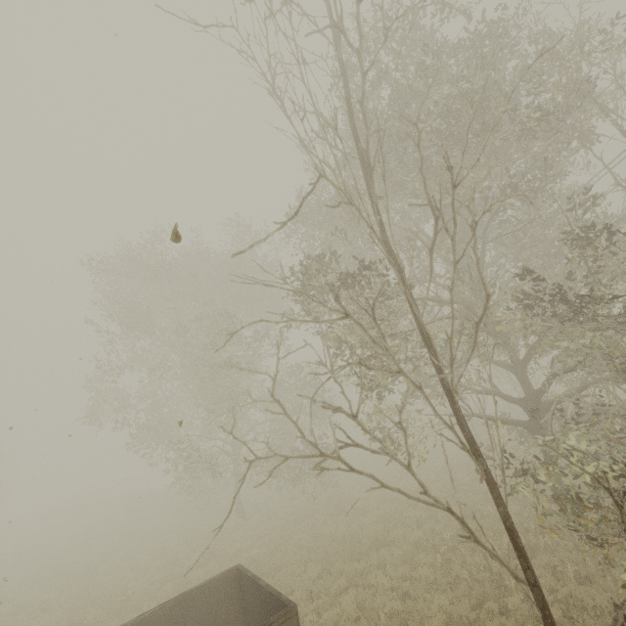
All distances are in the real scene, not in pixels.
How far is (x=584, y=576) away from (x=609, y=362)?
523 cm

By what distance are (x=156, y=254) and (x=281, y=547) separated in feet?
55.9

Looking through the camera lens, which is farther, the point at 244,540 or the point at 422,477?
the point at 422,477

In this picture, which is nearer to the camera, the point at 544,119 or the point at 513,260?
the point at 544,119

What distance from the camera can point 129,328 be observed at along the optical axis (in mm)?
15547

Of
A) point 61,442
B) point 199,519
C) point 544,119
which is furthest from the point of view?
point 61,442

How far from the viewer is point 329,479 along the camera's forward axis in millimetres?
17391

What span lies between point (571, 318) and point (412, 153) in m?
7.14

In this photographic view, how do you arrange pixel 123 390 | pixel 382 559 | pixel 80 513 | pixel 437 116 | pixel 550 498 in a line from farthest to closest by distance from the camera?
pixel 80 513, pixel 123 390, pixel 382 559, pixel 437 116, pixel 550 498

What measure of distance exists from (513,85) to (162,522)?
30.1 metres

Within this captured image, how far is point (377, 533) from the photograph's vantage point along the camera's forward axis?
474 inches

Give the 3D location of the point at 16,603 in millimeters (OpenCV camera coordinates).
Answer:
(-13515, 13204, 14250)

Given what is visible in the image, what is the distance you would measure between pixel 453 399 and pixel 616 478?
416 centimetres

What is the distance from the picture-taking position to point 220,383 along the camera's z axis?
47.5ft

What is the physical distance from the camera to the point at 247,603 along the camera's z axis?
692cm

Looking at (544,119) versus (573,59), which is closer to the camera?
(573,59)

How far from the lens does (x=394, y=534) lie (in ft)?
37.9

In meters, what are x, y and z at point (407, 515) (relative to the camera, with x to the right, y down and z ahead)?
(3.97, 8.53, 13.15)

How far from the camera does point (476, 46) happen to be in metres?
9.58

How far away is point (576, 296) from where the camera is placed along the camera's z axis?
227 inches

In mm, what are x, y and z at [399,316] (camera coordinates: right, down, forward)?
(2913, 115, 10531)

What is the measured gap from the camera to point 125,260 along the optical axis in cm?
1683
